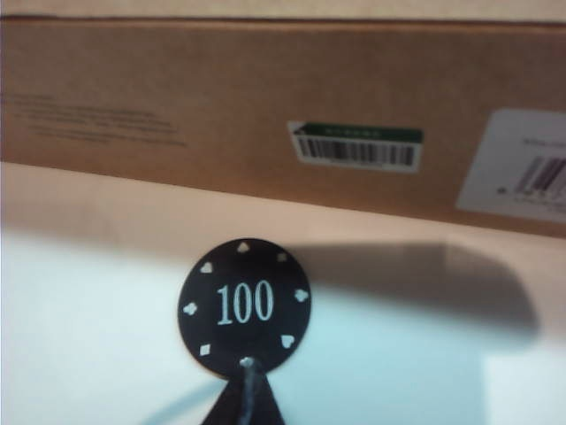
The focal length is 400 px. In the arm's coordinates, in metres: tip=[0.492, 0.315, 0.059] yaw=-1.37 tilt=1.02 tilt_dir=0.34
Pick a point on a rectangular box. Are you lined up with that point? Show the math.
Rectangular box: at (265, 106)
Going straight down, the gripper lands at: (264, 372)
Offset right in the picture ≈ 0.011 m
Offset up in the picture ≈ 0.049 m
Picture right, in the arm's axes = (cos(yaw), sin(yaw)) = (cos(-1.37), sin(-1.37)) = (0.199, -0.980)
Picture up, in the arm's axes = (-sin(yaw), cos(yaw)) = (0.980, 0.199)
Move = offset right · picture right + offset up · picture up = 0.011 · (0.199, -0.980) + 0.049 · (0.980, 0.199) = (0.050, -0.001) m
Target = tip + move = (0.492, 0.315) + (0.050, -0.001) = (0.542, 0.314) m
Distance to move = √(0.050² + (-0.001)²) = 0.050 m
Lined up (within 0.02 m)? 0.050 ≥ 0.02, so no
